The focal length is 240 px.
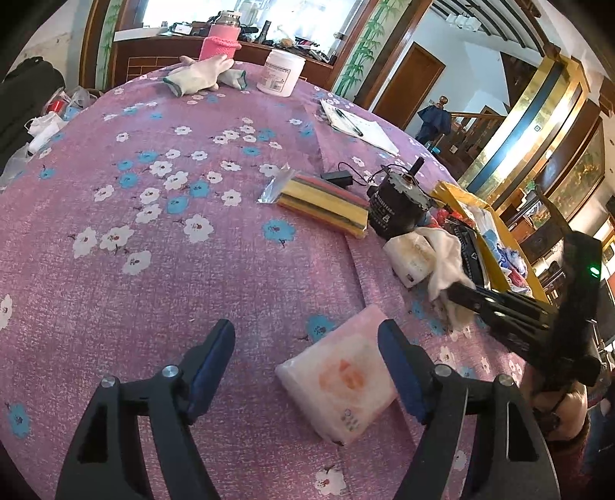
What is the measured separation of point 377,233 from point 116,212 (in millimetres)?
244

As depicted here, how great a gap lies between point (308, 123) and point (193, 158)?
0.25 metres

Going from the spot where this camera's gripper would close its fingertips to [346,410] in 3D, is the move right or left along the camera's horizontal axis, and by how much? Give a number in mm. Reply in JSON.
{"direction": "right", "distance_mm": 20}

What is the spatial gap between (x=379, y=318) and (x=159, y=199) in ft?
0.62

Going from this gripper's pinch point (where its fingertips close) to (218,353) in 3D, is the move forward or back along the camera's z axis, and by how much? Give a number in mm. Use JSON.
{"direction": "back", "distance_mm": 45}

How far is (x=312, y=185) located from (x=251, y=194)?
5.8cm

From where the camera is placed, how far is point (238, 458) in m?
0.08

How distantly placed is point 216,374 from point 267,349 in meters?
0.05

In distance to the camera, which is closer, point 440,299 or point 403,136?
point 440,299

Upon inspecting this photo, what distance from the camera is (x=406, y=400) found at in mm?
71

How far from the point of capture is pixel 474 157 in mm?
2543

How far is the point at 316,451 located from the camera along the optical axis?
0.10m

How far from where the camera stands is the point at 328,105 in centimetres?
51.3

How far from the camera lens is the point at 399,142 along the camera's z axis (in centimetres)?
57.0

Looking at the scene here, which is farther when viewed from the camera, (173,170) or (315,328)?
(173,170)

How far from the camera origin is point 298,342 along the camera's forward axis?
13.8 centimetres

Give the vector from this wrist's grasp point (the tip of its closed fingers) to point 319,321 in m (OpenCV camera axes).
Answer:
(0.009, 0.006, 0.022)

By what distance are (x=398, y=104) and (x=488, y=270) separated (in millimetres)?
5150

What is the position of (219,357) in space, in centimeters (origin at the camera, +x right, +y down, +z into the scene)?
(-3.5, 4.0, 8.6)

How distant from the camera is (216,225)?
168 millimetres

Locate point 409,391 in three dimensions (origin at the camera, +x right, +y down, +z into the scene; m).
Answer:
(0.038, 0.048, 0.071)

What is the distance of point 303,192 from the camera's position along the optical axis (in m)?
0.20

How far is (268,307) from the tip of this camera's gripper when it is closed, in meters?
0.03

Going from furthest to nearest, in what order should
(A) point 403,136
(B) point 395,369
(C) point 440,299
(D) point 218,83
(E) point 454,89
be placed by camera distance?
(E) point 454,89 > (A) point 403,136 > (D) point 218,83 > (C) point 440,299 > (B) point 395,369

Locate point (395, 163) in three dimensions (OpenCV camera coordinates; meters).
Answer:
(0.180, -0.195, 0.427)

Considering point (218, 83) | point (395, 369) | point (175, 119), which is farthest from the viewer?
point (218, 83)

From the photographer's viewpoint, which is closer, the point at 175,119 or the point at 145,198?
the point at 145,198
